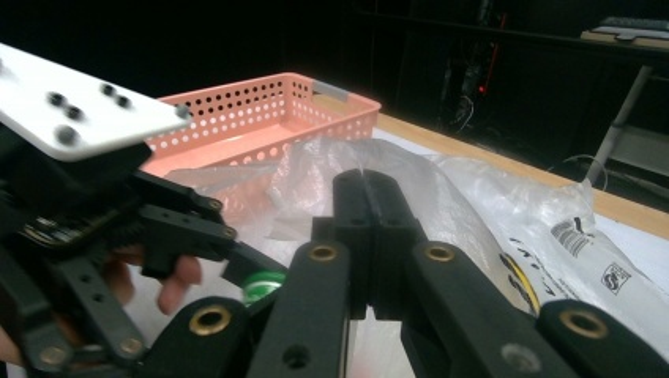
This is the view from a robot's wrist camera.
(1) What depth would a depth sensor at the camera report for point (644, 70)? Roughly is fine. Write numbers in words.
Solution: one hundred twenty centimetres
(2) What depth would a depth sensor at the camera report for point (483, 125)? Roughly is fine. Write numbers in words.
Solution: one hundred ninety-four centimetres
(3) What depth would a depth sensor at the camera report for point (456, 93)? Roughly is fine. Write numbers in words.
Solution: one hundred eighty-five centimetres
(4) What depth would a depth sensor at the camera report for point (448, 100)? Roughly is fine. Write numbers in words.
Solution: one hundred eighty-three centimetres
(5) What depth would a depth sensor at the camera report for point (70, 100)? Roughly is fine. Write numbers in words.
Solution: twelve centimetres
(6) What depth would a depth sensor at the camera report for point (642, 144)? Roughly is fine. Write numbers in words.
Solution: one hundred thirty centimetres
